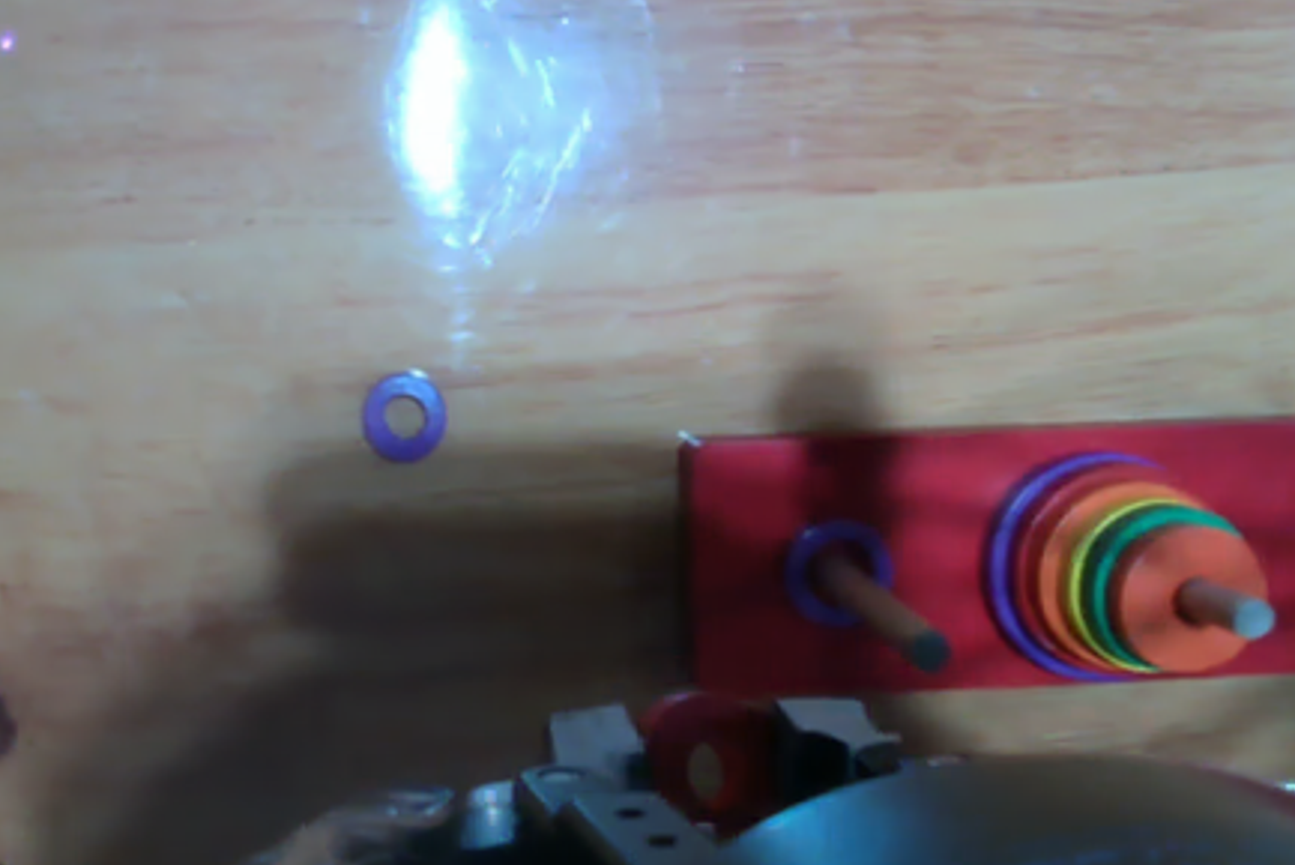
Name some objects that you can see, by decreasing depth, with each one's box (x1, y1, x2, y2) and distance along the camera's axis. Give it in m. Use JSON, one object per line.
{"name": "purple ring", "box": [362, 371, 446, 464], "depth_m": 0.310}
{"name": "purple ring", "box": [784, 521, 894, 629], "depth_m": 0.306}
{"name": "purple ring", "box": [987, 452, 1154, 682], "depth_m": 0.303}
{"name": "orange ring", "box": [1011, 464, 1157, 661], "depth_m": 0.294}
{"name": "orange ring", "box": [1035, 482, 1184, 673], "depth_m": 0.285}
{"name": "green ring", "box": [1086, 506, 1238, 664], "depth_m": 0.276}
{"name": "orange ring", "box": [1110, 527, 1268, 673], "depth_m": 0.269}

